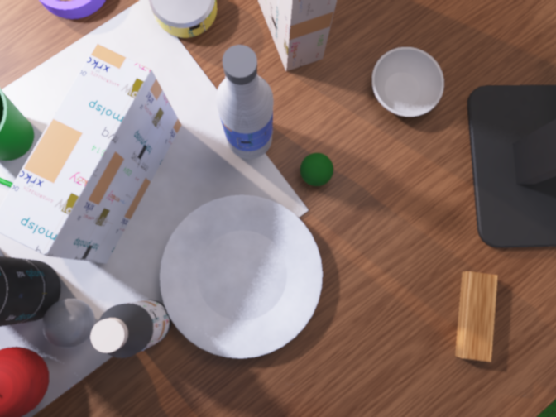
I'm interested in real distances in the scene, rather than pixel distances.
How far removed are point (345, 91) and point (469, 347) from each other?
364 mm

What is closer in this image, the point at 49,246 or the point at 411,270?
the point at 49,246

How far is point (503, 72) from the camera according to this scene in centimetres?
69.4

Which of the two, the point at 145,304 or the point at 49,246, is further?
the point at 145,304

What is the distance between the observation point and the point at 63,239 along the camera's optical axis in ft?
1.602

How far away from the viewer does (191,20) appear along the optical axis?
0.655 metres

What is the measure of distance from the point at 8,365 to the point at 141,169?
10.06 inches

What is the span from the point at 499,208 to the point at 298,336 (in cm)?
30.9

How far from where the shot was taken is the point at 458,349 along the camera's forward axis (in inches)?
24.71

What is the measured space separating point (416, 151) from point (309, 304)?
247mm

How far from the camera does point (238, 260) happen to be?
64.3cm

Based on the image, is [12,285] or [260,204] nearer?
[12,285]

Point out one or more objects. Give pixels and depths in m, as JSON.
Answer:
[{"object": "plate", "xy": [241, 276], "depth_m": 0.640}, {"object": "block", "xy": [476, 316], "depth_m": 0.619}, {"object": "ball", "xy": [68, 323], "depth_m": 0.579}]

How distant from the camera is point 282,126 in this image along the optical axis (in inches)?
26.63

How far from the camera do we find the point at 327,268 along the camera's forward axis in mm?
650

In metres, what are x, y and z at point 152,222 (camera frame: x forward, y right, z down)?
(0.652, -0.159, 0.018)

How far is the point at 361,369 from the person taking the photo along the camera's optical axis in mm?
633

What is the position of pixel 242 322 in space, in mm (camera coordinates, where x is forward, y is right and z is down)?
(631, -43, 141)
